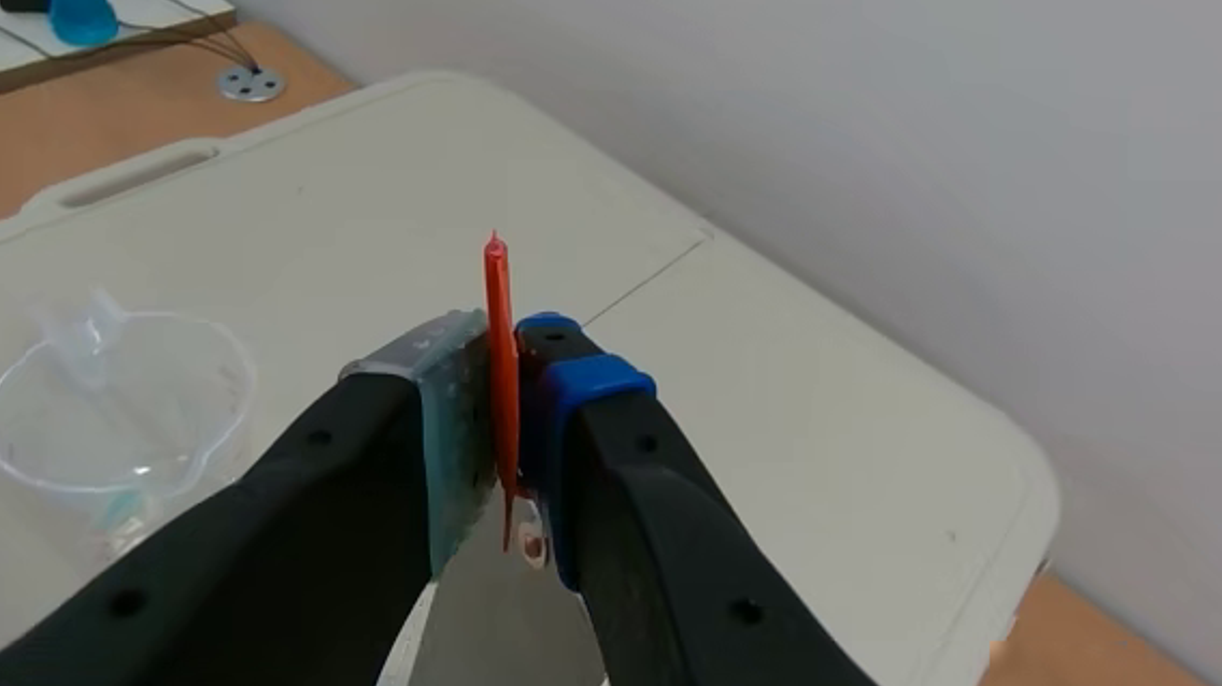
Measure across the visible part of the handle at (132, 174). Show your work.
Actual size ≈ 12.3 cm
Edges: (22, 212), (220, 144)
Size in the image = sqrt((220 - 22)^2 + (212 - 144)^2) = 209 px
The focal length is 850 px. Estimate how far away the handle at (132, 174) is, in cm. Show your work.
Distance from the camera = focal length * actual size / size in the image = 850 * 12.3 / 209 = 50.0 cm
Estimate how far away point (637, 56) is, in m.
0.728
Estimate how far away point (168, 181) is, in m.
0.516
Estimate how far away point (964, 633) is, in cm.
40.7
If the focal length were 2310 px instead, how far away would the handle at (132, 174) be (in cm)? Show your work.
Distance from the camera = focal length * actual size / size in the image = 2310 * 12.3 / 209 = 135.9 cm
